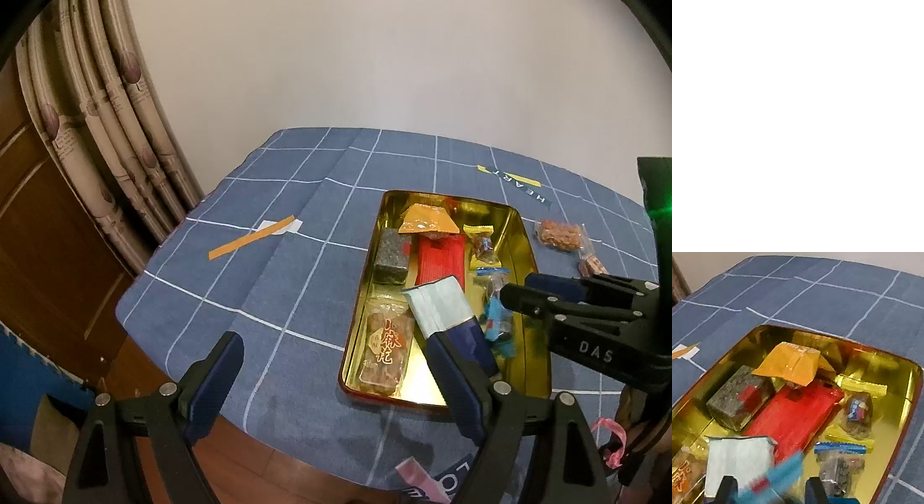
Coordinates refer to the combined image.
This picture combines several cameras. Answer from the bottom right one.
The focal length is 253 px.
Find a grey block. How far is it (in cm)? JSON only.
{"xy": [738, 395], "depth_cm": 23.3}
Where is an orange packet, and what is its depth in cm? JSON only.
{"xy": [795, 362], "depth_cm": 22.0}
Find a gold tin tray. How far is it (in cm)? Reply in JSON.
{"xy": [906, 420], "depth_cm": 14.8}
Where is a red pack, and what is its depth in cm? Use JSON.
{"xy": [795, 416], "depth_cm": 21.9}
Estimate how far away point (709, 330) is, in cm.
38.4
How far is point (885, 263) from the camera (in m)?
0.37
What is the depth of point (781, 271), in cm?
46.3
